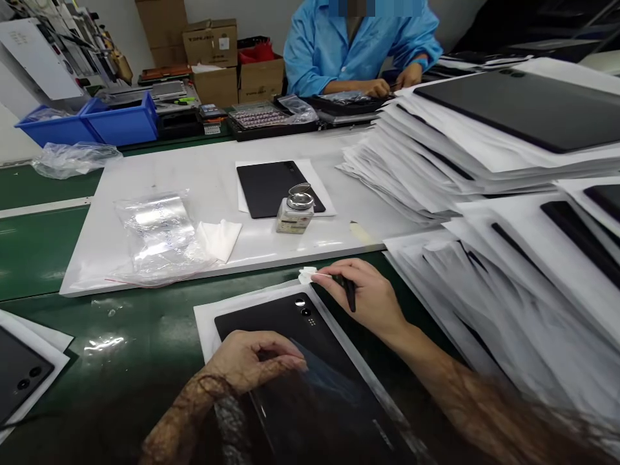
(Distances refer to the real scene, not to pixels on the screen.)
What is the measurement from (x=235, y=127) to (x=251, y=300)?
693mm

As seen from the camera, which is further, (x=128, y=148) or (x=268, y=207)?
(x=128, y=148)

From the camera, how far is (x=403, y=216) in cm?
51.3

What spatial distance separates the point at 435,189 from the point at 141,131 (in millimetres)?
811

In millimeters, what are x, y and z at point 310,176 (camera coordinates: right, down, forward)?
(-1, -185, 552)

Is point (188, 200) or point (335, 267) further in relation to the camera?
point (188, 200)

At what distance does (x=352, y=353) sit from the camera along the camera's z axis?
13.44 inches

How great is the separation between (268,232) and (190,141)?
586mm

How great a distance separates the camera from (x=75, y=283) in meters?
0.228

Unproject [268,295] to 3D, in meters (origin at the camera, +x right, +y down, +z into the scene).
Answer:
(-0.065, 0.136, 0.340)

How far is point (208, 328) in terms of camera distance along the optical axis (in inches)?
11.07

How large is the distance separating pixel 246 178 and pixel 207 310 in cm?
40.2

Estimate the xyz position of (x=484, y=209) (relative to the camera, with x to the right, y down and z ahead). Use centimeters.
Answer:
(17.2, -3.4, 31.7)

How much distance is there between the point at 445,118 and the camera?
391 mm

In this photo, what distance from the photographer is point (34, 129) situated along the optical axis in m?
0.338

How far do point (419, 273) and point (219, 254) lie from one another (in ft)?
1.029

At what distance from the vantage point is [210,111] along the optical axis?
0.759 metres

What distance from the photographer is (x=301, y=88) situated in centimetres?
95.8

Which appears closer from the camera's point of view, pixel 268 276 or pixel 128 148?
pixel 268 276

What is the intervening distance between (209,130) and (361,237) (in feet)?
2.333

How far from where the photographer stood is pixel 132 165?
17.96 inches
